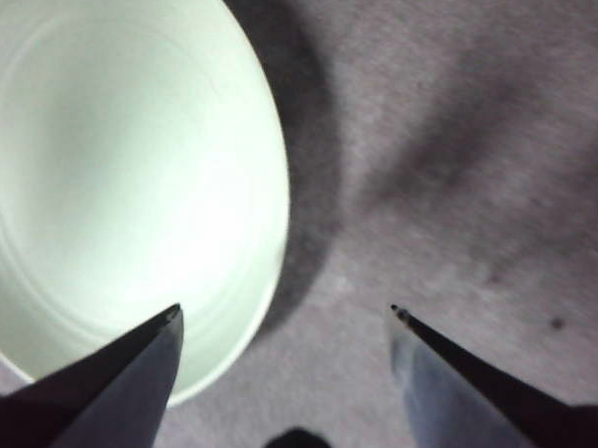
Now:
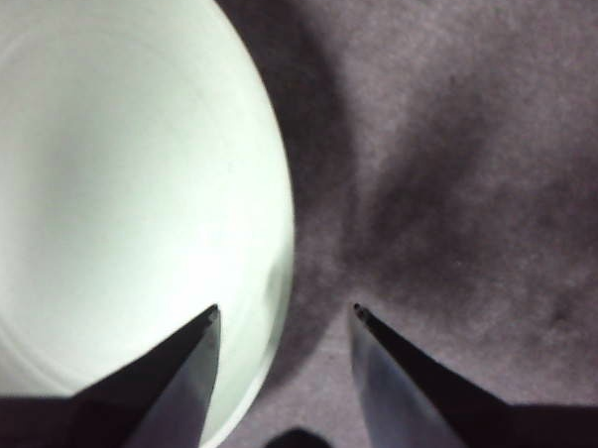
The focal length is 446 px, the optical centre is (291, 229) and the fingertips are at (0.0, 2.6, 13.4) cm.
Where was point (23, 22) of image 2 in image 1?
[54, 7]
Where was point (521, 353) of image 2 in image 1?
[463, 307]
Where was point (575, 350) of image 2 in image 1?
[505, 306]
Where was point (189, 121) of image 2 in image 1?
[201, 105]
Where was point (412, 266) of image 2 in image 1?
[382, 235]
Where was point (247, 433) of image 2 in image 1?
[242, 370]
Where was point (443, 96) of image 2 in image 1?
[412, 97]
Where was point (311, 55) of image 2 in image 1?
[307, 55]
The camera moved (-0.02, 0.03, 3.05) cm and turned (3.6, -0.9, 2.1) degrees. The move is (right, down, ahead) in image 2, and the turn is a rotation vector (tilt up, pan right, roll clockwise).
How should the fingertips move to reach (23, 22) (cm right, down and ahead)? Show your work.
In image 1: (54, 7)
Lens distortion: small
With the camera's turn undone = (54, 7) rotated by (-3.6, 0.9, -2.1) degrees = (62, 51)
Disparity in x = 62 − 23 = 39 px
Pixels from centre = 62 − 291 = -229 px
Depth = (focal length × move right − pixels from centre × move ahead) / disparity = (446 × (-0.02) − (-229) × 3.05) / 39 = (-8.92 − (-698.45)) / 39 = 689.53 / 39 = 17.7 cm
Right of the camera = (x − centre x) × depth / focal length = (23 − 291) × 17.7 / 446 = -10.6 cm
Down from the camera = (y − centre y) × depth / focal length = (22 − 229) × 17.7 / 446 = -8.2 cm
From the fingertips = (right, down, depth) − fingertips = (-10.6, -8.2, 17.7) − (0.0, 2.6, 13.4) = (-10.6, -10.8, 4.3) cm
Between the fingers? no
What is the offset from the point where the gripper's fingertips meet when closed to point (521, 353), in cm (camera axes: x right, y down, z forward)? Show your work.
In image 1: (463, 307)
Lens distortion: small
With the camera's turn undone = (463, 307) rotated by (-3.6, 0.9, -2.1) degrees = (477, 330)
Disparity in x = 477 − 521 = -44 px
Pixels from centre = 477 − 291 = 186 px
Depth = (focal length × move right − pixels from centre × move ahead) / disparity = (446 × (-0.02) − 186 × 3.05) / (-44) = (-8.92 − 567.3) / (-44) = -576.22 / (-44) = 13.1 cm
Right of the camera = (x − centre x) × depth / focal length = (521 − 291) × 13.1 / 446 = 6.8 cm
Down from the camera = (y − centre y) × depth / focal length = (353 − 229) × 13.1 / 446 = 3.6 cm
From the fingertips = (right, down, depth) − fingertips = (6.8, 3.6, 13.1) − (0.0, 2.6, 13.4) = (6.8, 1.0, -0.3) cm
Between the fingers? no
